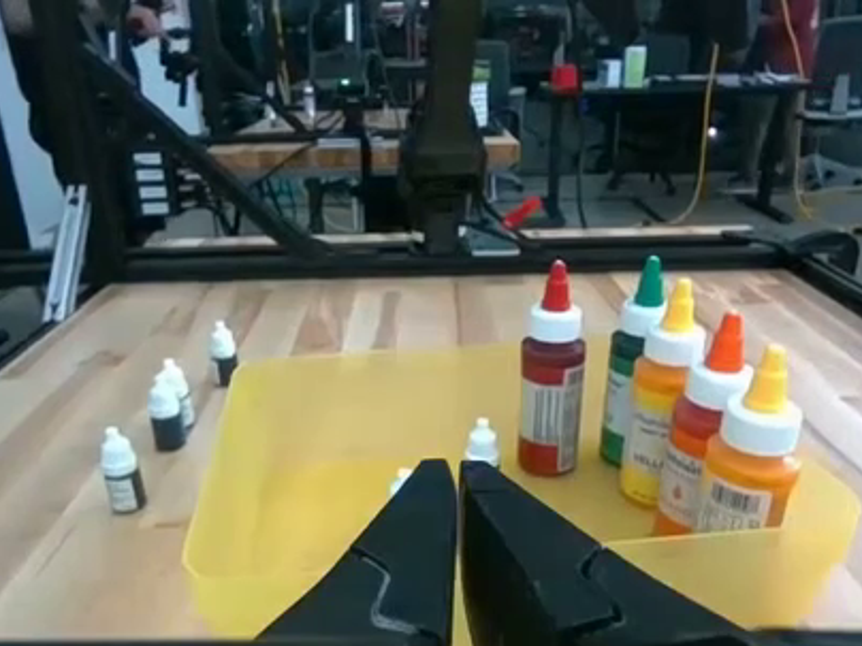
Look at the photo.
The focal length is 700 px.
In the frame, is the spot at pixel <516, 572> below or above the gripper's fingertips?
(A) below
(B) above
A

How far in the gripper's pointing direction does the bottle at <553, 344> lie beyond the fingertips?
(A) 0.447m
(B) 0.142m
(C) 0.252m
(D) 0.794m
C

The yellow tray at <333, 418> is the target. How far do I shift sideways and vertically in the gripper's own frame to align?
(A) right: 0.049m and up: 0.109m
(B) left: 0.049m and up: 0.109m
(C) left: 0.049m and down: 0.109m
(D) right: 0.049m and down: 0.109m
C

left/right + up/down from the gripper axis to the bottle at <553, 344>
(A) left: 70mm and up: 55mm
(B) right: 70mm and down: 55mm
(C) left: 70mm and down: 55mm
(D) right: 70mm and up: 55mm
B

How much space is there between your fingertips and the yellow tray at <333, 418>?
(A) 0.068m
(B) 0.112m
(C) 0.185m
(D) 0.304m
D

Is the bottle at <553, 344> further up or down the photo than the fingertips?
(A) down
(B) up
B

